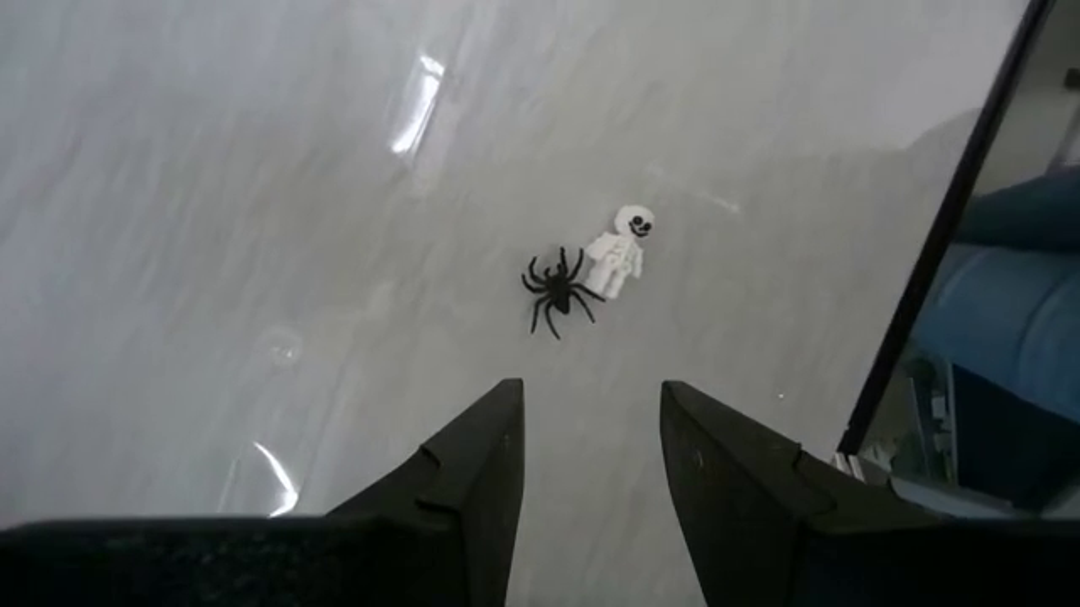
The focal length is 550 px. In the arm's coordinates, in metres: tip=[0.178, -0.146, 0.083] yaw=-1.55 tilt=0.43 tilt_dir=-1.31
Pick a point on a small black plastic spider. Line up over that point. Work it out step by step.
Small black plastic spider: at (554, 290)
Where the gripper would land: (468, 306)
Error right in the image: about 0.031 m
Error up in the image: about 0.003 m
Image right, in the arm's axes = (cos(yaw), sin(yaw)) = (cos(-1.55), sin(-1.55)) = (0.021, -1.000)
Image up, in the arm's axes = (-sin(yaw), cos(yaw)) = (1.000, 0.021)
Move = error right * image right + error up * image up = 0.031 * (0.021, -1.000) + 0.003 * (1.000, 0.021) = (0.004, -0.031) m
Target = tip + move = (0.178, -0.146) + (0.004, -0.031) = (0.182, -0.177) m
Distance to move = sqrt(0.004^2 + (-0.031)^2) = 0.031 m
Lined up before the move (within 0.02 m)? 0.031 >= 0.02, so no
